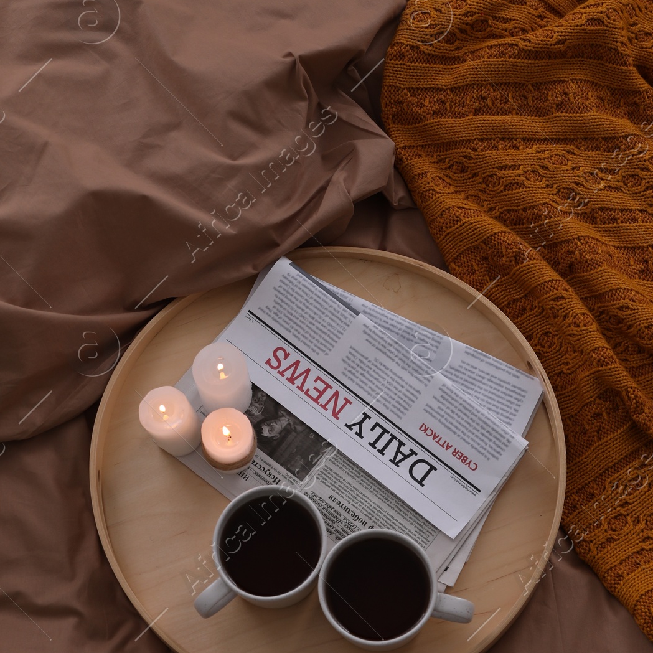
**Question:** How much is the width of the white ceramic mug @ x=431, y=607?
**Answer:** Close to 0.110 m.

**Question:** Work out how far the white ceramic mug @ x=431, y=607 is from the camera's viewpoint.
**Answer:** The white ceramic mug @ x=431, y=607 sits about 0.814 m away.

